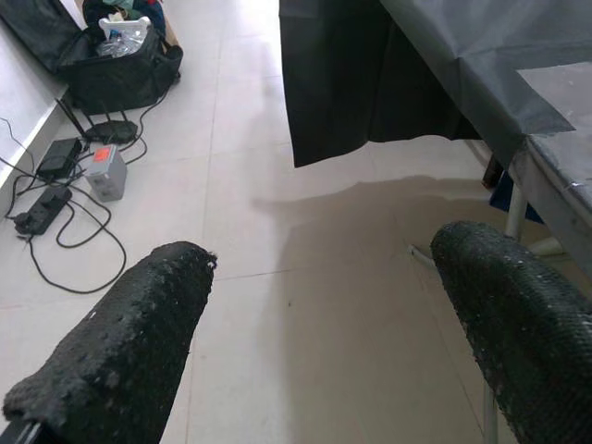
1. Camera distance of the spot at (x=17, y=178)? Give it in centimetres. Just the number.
130.1
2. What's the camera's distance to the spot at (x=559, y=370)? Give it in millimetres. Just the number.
60
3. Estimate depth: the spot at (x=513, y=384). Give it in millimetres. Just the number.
68
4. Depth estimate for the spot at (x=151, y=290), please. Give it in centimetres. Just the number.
7.2
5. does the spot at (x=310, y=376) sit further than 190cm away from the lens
No
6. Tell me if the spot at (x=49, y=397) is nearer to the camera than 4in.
Yes
